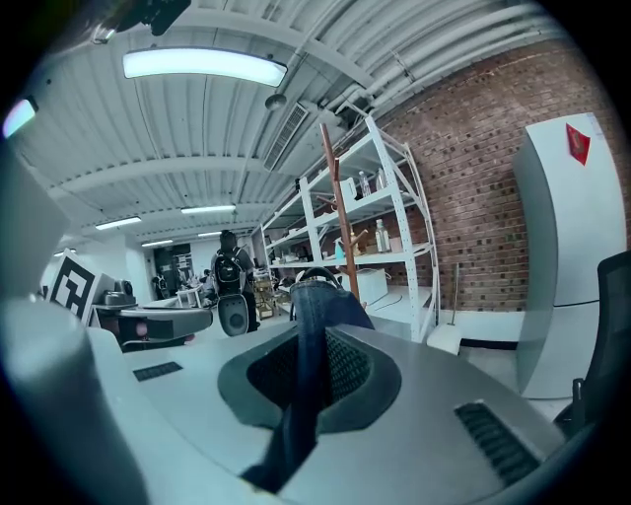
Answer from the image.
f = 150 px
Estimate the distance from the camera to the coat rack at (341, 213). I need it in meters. approx. 0.59 metres
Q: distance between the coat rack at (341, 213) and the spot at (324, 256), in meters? approx. 1.22 metres
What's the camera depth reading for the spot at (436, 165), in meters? approx. 1.01 metres
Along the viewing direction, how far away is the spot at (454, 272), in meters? approx. 1.03 metres
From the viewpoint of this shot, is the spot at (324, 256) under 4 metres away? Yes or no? yes
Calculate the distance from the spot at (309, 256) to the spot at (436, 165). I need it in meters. approx. 1.65 metres
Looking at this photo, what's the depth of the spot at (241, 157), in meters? approx. 2.04 metres
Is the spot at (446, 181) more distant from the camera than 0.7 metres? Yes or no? yes
